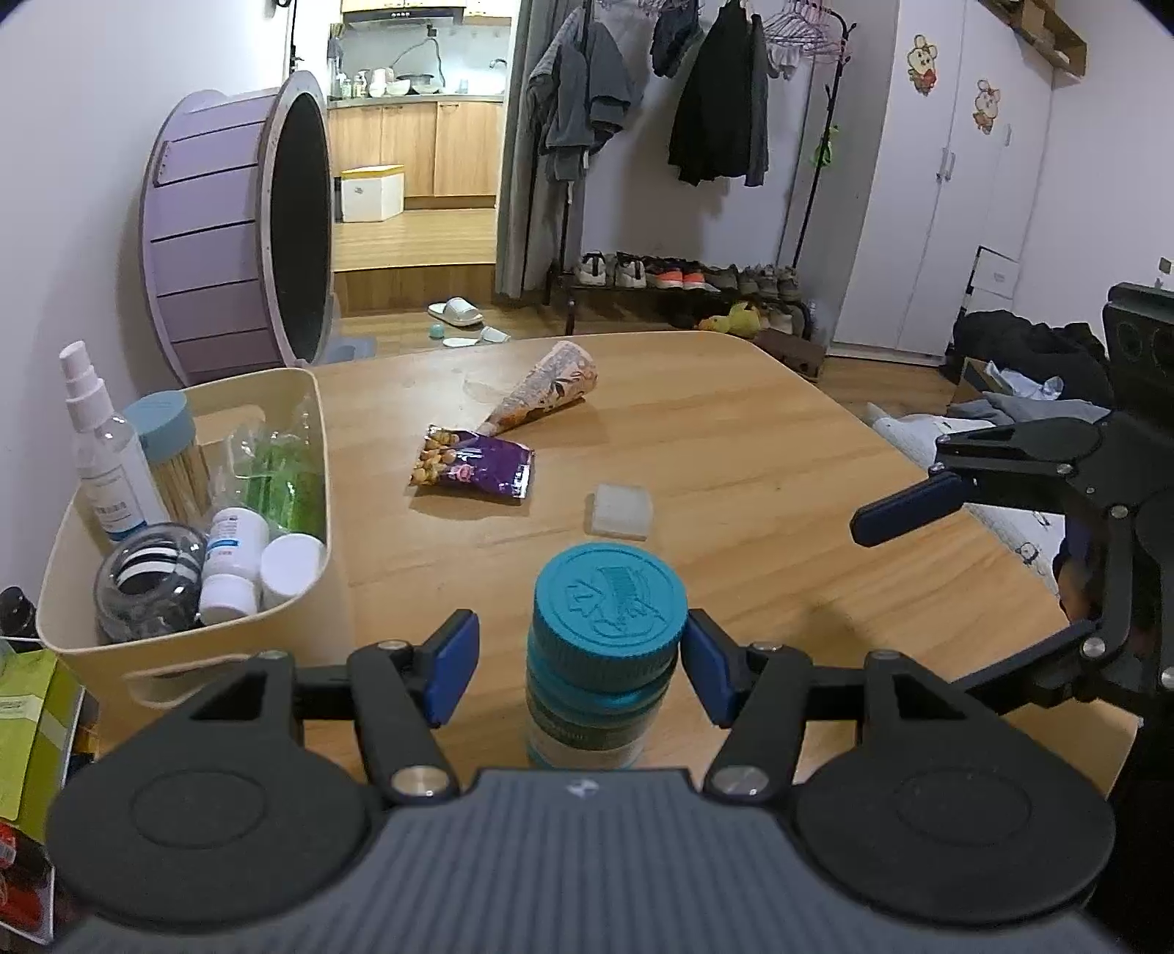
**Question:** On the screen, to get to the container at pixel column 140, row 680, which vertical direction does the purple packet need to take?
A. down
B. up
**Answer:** A.

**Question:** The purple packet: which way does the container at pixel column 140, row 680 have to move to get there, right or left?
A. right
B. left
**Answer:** A.

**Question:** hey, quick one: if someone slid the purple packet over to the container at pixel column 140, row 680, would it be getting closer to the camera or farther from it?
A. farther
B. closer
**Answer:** B.

